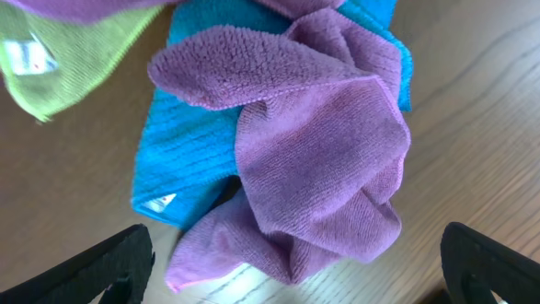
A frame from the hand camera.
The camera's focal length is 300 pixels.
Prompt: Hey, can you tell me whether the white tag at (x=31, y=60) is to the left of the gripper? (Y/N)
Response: Y

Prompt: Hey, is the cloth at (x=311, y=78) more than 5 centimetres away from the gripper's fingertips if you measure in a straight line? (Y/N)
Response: Y

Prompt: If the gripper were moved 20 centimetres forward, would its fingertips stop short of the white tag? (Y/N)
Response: N

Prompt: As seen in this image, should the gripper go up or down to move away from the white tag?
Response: down

